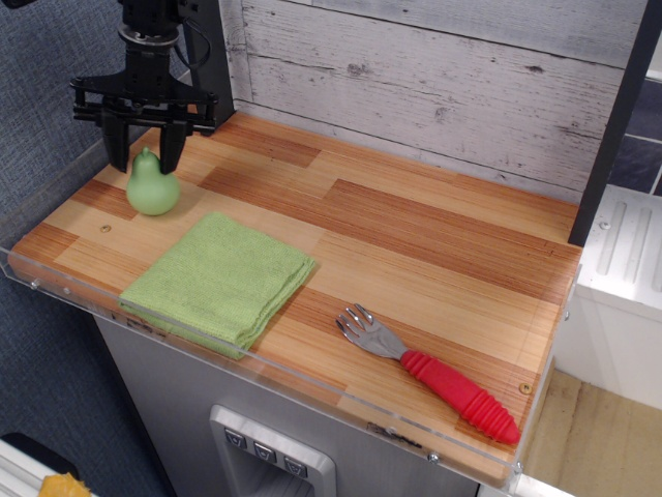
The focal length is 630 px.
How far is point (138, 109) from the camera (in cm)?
46.4
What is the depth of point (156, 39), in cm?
41.4
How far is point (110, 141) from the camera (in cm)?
45.9
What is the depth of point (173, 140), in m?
0.468
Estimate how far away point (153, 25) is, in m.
0.409
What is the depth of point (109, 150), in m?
0.465
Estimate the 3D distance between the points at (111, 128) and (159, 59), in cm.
6.5
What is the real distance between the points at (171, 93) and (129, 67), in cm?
3.7
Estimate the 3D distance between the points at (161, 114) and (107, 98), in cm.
3.9
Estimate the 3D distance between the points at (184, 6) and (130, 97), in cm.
7.5
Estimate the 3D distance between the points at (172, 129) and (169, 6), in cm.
8.9
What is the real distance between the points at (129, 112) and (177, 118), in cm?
3.5
